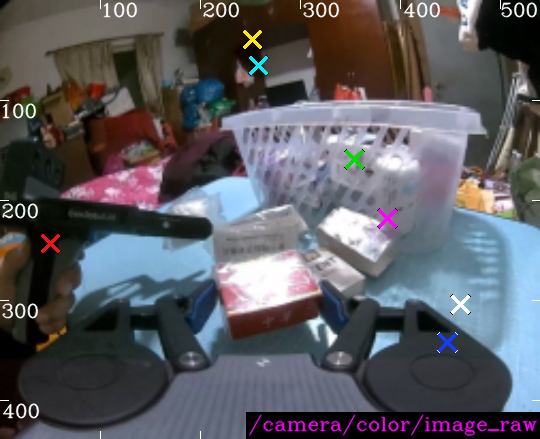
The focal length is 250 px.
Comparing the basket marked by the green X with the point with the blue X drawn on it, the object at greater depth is the basket marked by the green X.
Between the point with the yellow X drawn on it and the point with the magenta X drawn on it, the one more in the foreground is the point with the magenta X drawn on it.
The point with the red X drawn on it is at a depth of 138 millimeters.
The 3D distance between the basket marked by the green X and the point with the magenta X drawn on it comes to 61 millimeters.
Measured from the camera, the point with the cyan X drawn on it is 2981 millimeters away.
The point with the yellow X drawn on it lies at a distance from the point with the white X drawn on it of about 3199 millimeters.
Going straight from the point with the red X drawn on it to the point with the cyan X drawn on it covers 3615 millimeters.
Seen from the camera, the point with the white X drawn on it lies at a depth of 140 millimeters.
